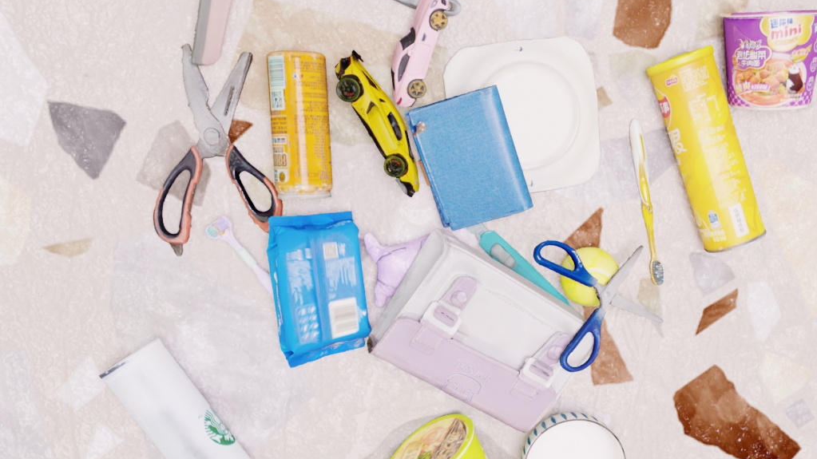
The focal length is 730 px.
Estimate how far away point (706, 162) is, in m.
0.75
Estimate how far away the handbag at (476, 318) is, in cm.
75.7
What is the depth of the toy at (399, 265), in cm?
78.8
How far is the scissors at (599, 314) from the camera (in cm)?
75.1
